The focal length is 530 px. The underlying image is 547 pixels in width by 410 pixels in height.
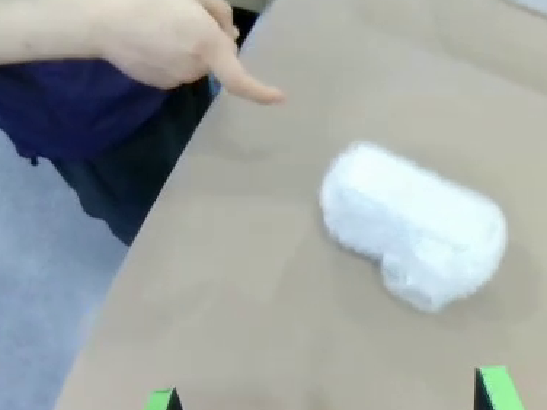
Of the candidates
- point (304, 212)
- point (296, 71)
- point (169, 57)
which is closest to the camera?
point (169, 57)

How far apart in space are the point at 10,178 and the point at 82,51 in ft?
4.805

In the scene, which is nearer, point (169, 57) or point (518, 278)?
point (169, 57)

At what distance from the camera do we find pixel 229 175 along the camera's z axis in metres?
0.513

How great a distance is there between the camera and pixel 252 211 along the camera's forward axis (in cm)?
49.6

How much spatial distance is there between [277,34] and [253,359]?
0.357 metres

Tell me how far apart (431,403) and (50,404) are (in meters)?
1.241

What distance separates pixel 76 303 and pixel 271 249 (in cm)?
114.9

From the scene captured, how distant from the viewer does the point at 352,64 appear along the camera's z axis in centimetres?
56.1

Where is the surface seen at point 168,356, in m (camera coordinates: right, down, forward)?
(-0.094, 0.131, 0.445)

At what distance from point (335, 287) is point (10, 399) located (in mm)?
1281

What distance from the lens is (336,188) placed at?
1.377ft

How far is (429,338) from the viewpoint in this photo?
0.440 metres

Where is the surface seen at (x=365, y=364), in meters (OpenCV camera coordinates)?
(0.078, 0.136, 0.434)

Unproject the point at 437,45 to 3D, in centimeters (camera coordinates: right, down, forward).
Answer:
(18.4, -18.5, 56.9)

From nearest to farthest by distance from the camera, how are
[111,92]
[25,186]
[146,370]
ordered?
[146,370] < [111,92] < [25,186]

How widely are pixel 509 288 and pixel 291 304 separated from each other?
0.669 feet

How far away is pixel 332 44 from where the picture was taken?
573 mm

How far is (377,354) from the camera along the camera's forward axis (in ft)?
1.434

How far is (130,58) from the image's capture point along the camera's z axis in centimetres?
37.2

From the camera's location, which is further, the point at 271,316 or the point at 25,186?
the point at 25,186

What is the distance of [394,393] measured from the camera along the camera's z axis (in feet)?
1.386
